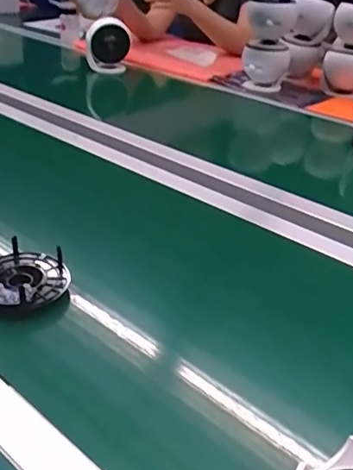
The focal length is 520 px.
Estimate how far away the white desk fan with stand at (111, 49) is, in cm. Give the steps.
Endpoints: (108, 16), (108, 74)
Actual size ≈ 14.3 cm
Apparent size = 74 − 16 = 58 px
Distance from the camera = focal length × actual size / apparent size = 520 × 14.3 / 58 = 128.2 cm
